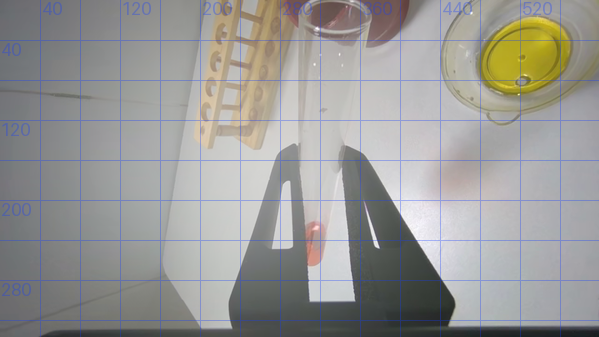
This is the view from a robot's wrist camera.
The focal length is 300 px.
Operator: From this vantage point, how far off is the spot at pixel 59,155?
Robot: ~18.1 in
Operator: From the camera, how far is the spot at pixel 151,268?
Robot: ~26.6 in
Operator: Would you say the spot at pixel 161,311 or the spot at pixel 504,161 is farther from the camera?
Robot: the spot at pixel 161,311
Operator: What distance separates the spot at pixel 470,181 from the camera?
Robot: ~9.8 in
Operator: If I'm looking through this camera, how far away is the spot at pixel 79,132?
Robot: ~18.2 in
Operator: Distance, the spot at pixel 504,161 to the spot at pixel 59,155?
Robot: ~22.5 in
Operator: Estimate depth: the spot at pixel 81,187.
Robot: ~19.7 in
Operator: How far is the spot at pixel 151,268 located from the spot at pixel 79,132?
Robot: ~13.8 in
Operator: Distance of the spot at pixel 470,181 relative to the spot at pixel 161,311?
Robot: ~31.5 in
